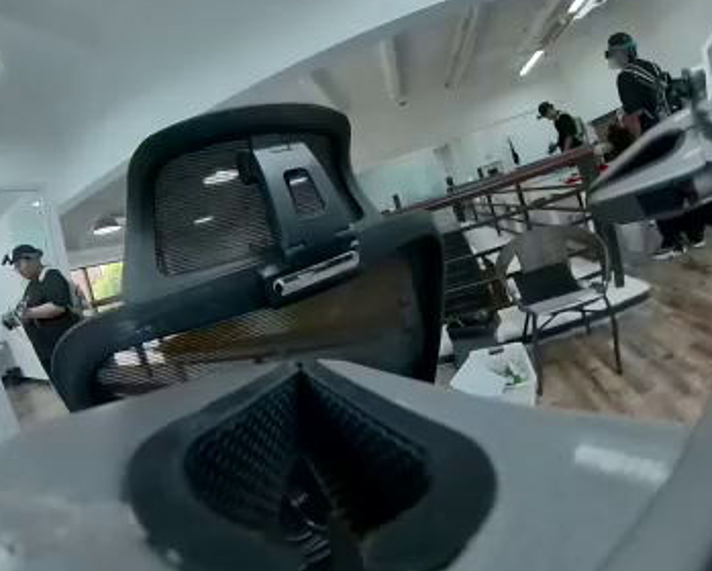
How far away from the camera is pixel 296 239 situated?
0.25 m

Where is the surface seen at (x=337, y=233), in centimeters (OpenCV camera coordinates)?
(-1.6, -4.6, 27.2)

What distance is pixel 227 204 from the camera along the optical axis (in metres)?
0.28

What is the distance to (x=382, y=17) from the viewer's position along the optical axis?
1456mm

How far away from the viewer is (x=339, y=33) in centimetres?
153.1

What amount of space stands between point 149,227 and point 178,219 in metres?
0.03

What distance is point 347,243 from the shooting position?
284 mm

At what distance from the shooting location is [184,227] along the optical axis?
279 mm

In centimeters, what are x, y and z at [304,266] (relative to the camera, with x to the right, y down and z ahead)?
(-4.4, -1.6, 27.1)

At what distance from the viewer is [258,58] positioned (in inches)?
64.94

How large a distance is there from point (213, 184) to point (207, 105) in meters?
2.15

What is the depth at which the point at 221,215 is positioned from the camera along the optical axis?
11.25 inches

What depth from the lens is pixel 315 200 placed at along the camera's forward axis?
0.26 metres

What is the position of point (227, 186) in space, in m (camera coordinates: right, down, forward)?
(-0.129, -0.097, 0.281)

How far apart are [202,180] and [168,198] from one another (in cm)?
4.2
